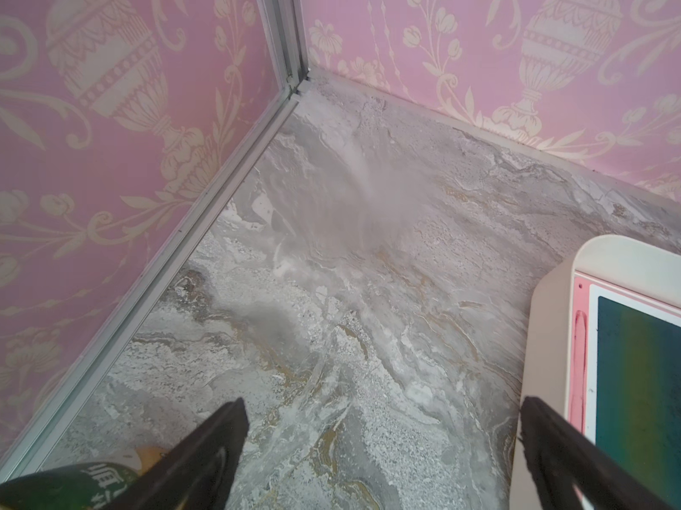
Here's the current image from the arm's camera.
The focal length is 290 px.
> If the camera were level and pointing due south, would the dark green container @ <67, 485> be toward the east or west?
east
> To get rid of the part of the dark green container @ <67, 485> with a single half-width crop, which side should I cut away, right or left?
left
